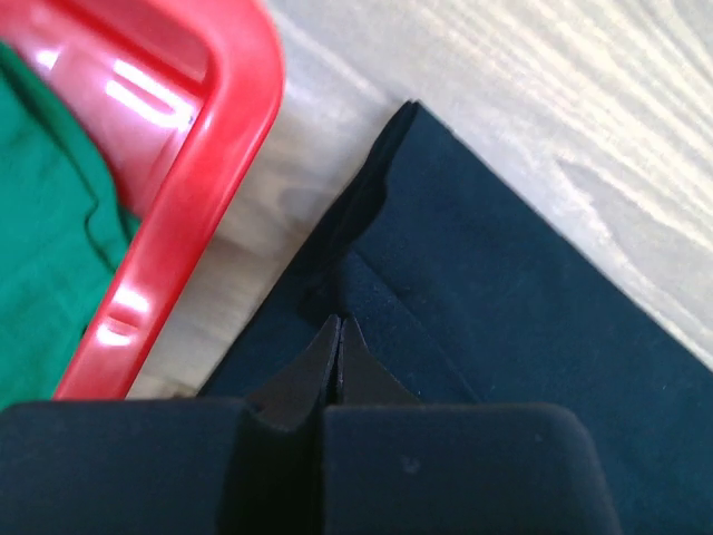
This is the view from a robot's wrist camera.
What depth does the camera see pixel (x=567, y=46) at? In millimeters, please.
I'd say 189 mm.
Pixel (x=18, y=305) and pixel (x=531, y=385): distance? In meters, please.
Best guess: 0.224 m.
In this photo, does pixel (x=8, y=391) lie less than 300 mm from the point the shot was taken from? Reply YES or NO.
YES
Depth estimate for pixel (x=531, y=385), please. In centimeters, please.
About 22.5 cm from the camera.
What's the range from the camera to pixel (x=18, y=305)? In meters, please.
Somewhere near 0.144 m.
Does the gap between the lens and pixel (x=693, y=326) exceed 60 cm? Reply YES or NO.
NO
